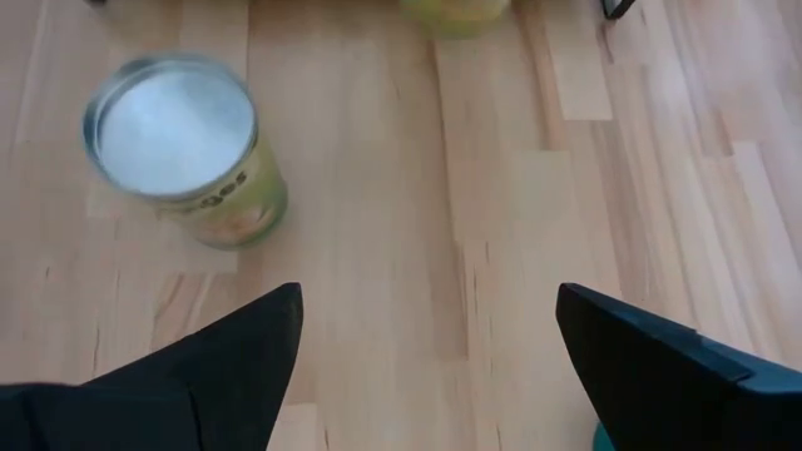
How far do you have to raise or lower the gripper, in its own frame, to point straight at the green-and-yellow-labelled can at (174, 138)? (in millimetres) It's 32 mm up.
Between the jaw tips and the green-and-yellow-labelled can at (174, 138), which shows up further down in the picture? In the picture, the jaw tips appear further down.
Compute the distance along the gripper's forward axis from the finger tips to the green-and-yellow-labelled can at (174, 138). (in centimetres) About 7.0 cm, forward only.
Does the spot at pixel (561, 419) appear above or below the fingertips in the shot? The spot at pixel (561, 419) appears below the fingertips in the shot.
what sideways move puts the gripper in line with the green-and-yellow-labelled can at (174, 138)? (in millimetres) 101 mm to the left, roughly.
